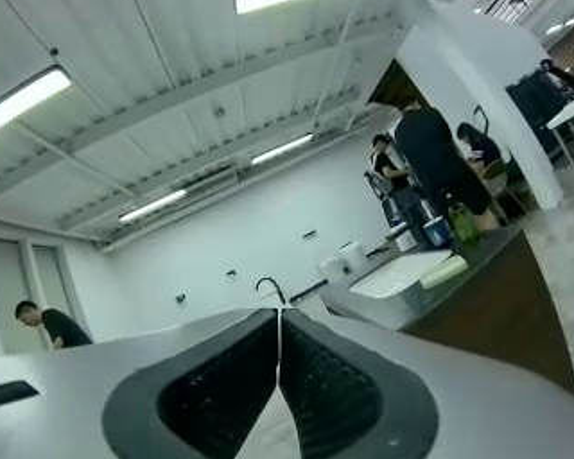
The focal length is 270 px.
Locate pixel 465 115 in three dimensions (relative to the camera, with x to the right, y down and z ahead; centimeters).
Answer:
(228.4, -134.6, 286.7)

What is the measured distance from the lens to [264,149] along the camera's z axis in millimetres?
4416

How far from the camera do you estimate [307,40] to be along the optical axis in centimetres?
246.4

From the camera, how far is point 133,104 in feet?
7.254

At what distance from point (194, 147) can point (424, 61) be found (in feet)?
11.110

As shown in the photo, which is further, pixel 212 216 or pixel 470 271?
pixel 212 216

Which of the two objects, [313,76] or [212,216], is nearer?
[313,76]

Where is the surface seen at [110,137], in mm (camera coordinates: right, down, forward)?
(-1722, -835, 2223)

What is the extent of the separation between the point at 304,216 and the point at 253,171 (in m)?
1.225

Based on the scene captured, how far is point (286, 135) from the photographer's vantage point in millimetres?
4275

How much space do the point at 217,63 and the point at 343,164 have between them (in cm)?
326.4

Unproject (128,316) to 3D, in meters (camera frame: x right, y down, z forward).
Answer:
(-2.931, 1.729, 4.678)

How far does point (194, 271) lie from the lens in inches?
189.29

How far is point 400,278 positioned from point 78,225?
15.078ft

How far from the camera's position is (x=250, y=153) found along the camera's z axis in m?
4.457

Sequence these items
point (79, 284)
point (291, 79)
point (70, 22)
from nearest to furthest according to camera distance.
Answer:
1. point (70, 22)
2. point (291, 79)
3. point (79, 284)

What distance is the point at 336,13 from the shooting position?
2.229 m

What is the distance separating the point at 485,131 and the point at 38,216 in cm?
617.1

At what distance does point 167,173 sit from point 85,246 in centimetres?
228.3

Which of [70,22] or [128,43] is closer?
[70,22]

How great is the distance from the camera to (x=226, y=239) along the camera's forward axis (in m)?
4.838

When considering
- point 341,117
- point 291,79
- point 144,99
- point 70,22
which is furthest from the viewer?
point 341,117

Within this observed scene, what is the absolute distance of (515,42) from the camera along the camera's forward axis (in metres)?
2.942
